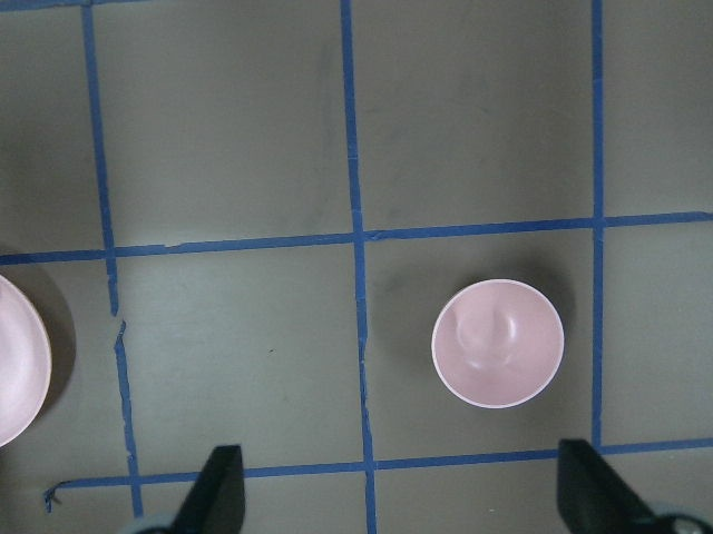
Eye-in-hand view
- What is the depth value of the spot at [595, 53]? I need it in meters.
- It's 0.488 m away.
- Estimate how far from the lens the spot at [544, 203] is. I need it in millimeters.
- I'd estimate 510 mm.
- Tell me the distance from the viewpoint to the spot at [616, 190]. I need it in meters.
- The spot at [616, 190] sits about 0.508 m away.
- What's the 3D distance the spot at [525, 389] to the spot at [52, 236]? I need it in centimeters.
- roughly 48.2 cm
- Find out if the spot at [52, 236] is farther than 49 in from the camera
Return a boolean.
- False
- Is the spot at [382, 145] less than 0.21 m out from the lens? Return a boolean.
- False
